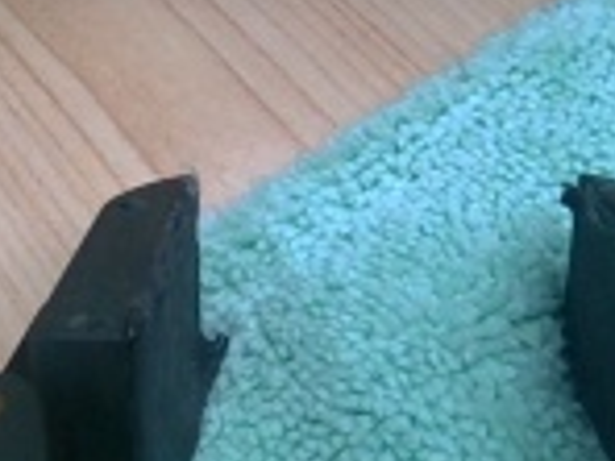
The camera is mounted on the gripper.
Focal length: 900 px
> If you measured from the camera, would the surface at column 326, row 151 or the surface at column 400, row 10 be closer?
the surface at column 326, row 151
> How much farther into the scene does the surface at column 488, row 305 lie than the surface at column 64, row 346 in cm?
around 3.0 cm
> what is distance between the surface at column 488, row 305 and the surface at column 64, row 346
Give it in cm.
around 4.9 cm
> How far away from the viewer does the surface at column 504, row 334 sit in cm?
around 9.7 cm
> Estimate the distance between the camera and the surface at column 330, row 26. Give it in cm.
around 14.0 cm
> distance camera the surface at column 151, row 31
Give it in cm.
around 14.0 cm
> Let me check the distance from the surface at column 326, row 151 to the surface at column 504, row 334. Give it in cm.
around 3.6 cm
